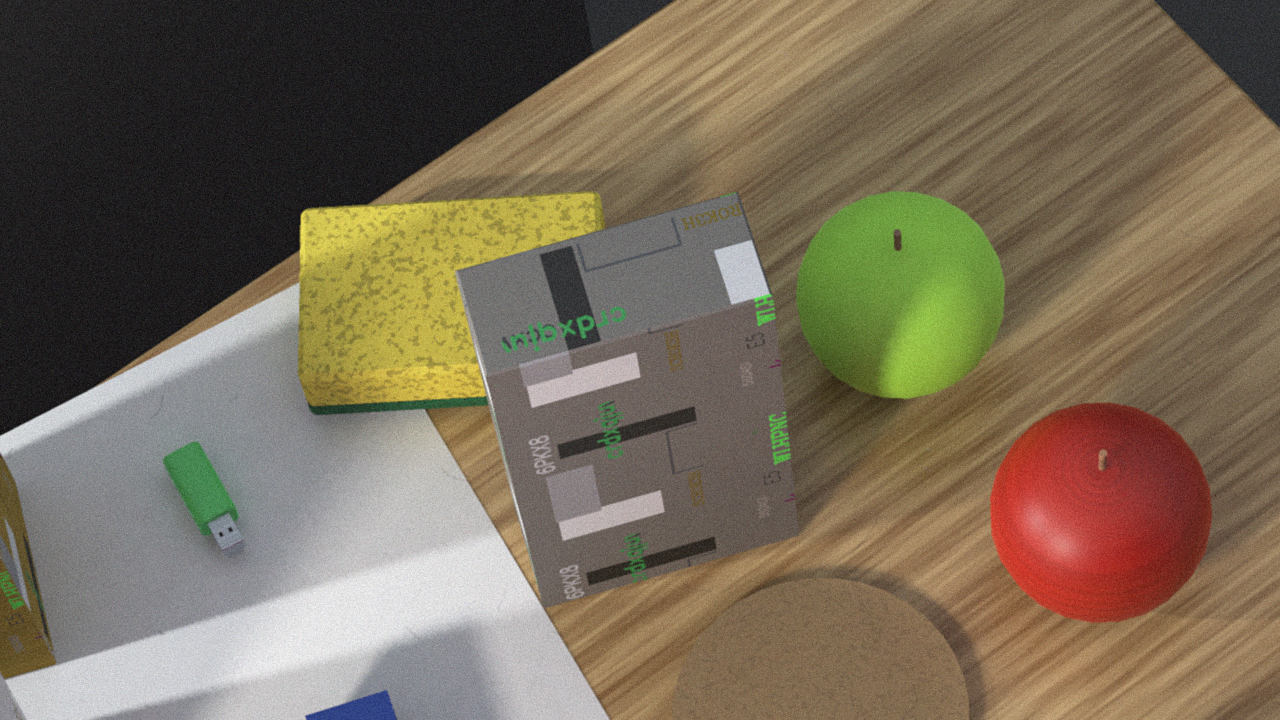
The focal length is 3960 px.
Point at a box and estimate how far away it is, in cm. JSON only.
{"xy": [636, 397], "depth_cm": 120.7}
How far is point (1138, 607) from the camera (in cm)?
126.6
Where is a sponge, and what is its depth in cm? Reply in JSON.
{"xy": [408, 294], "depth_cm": 134.6}
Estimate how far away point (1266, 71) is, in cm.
216.4
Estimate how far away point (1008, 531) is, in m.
1.266
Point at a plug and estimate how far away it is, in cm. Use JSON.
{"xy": [205, 496], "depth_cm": 133.5}
